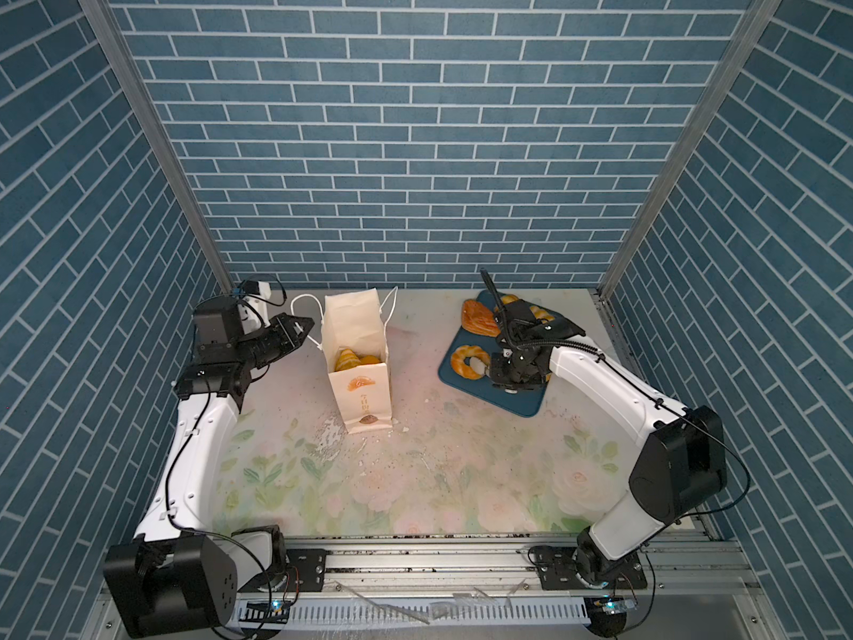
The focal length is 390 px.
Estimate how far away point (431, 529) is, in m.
0.802
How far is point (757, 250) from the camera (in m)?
0.739
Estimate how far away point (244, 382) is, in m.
0.574
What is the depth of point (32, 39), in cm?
60.9
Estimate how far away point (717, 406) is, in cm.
82.8
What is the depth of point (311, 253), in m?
1.184
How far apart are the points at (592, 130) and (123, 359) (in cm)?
113.6
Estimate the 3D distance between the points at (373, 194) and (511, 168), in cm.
35.1
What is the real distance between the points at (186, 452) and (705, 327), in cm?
101.6
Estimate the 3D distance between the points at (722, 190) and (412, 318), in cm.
78.0
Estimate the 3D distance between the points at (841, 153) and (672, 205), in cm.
39.3
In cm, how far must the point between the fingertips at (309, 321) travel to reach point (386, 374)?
18.3
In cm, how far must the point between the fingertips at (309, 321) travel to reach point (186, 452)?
35.6
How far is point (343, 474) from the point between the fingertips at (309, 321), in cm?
36.1
